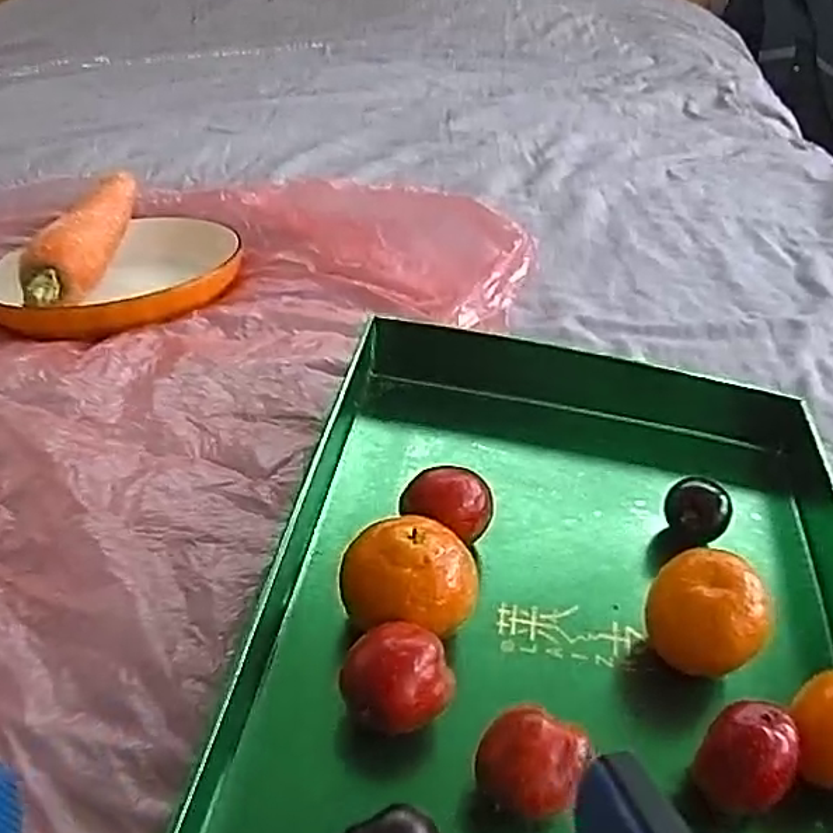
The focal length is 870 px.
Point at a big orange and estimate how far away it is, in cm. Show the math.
Pixel: (411, 570)
Opposite edges: (340, 568), (477, 580)
Apparent size = √((477 − 340)² + (580 − 568)²) = 138 px
Real size ≈ 4.5 cm
Distance = focal length × real size ÷ apparent size = 870 × 4.5 ÷ 138 = 28.4 cm
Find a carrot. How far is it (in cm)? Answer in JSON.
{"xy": [77, 247], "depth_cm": 48.7}
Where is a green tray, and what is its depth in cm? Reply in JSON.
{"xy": [575, 443], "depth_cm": 37.8}
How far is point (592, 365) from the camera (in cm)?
38.5
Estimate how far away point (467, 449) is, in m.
0.37
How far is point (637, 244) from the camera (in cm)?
58.3
